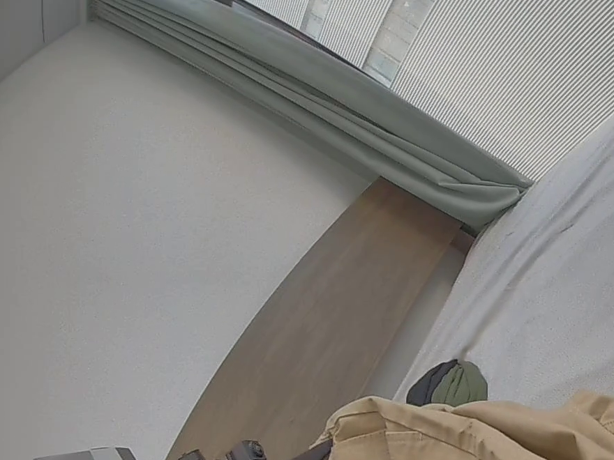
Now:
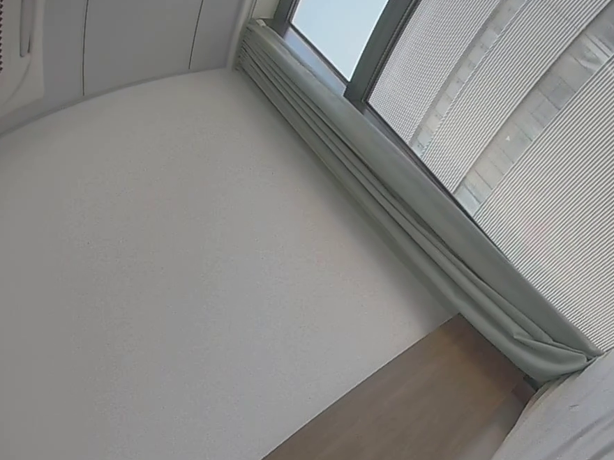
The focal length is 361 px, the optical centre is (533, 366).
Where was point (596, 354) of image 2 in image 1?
[528, 185]
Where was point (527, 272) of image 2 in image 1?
[440, 118]
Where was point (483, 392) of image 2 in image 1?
[420, 249]
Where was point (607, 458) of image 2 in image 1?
[542, 259]
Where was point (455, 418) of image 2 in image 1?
[399, 281]
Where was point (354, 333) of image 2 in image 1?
[275, 225]
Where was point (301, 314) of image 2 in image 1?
[216, 222]
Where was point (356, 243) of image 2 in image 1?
[255, 137]
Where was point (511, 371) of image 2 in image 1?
[445, 222]
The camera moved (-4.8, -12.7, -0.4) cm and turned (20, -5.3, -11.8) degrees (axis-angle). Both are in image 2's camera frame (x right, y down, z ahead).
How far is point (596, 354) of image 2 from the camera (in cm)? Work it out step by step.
In image 1: (528, 185)
Lens distortion: too large to triangulate
Estimated depth ≈ 138.5 cm
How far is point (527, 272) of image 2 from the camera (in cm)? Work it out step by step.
In image 1: (440, 118)
Lens distortion: too large to triangulate
Estimated depth ≈ 144.1 cm
